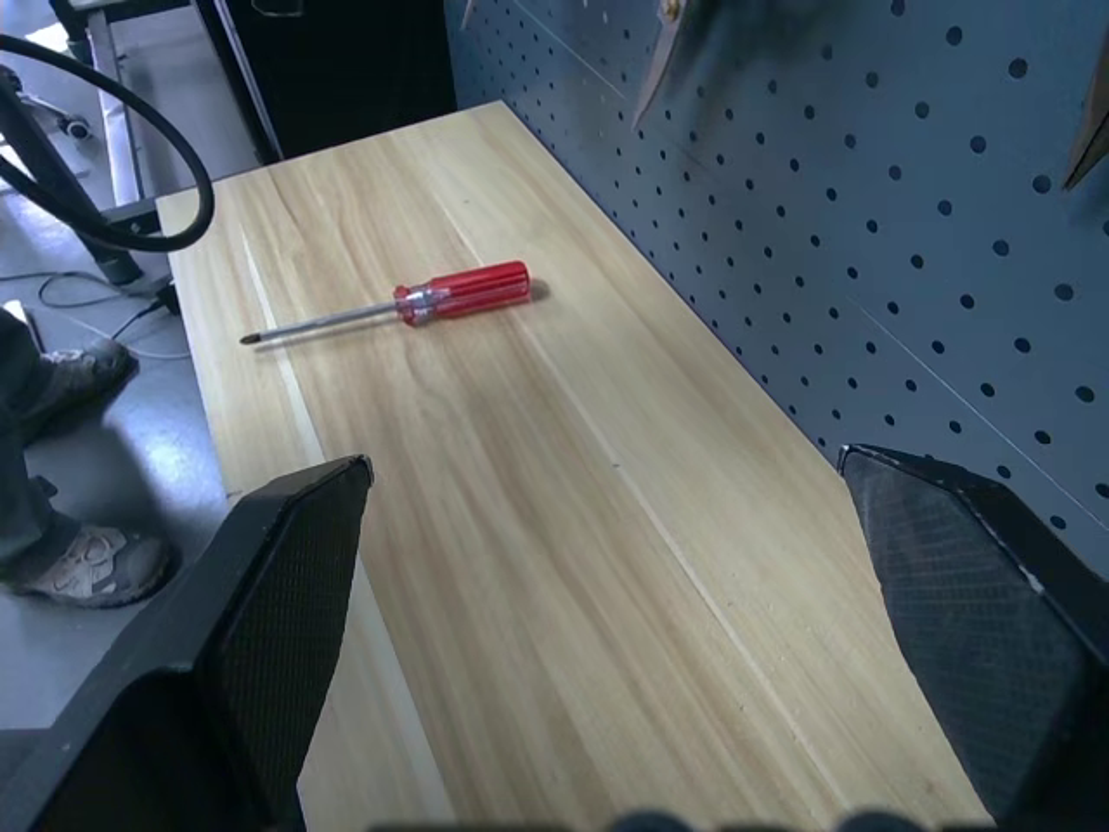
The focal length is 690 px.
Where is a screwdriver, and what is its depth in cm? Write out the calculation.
Location: (503, 285)
Edge pixels: (243, 343), (529, 278)
Size in the image = √((529 − 243)² + (343 − 278)²) = 293 px
Actual size ≈ 18.1 cm
Depth = focal length × actual size ÷ size in the image = 690 × 18.1 ÷ 293 = 42.6 cm
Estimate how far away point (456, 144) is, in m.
0.554
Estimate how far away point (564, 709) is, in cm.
28.4
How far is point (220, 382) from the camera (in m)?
0.406
